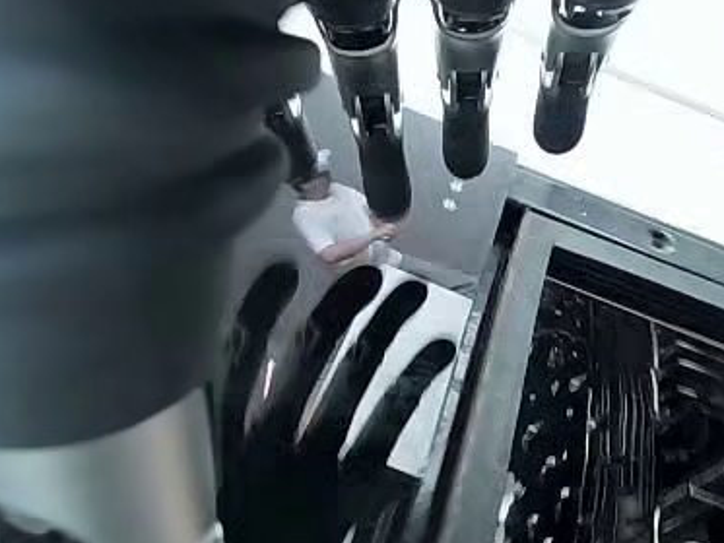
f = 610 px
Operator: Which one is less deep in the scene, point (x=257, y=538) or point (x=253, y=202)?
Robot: point (x=253, y=202)
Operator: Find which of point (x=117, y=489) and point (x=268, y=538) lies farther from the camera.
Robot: point (x=268, y=538)
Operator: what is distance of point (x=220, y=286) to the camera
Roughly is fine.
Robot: roughly 0.07 metres
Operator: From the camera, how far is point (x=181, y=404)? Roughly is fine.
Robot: roughly 0.07 metres
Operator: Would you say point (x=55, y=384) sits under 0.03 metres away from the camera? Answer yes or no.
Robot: no
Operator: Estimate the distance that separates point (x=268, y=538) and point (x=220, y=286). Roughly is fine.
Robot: roughly 0.07 metres
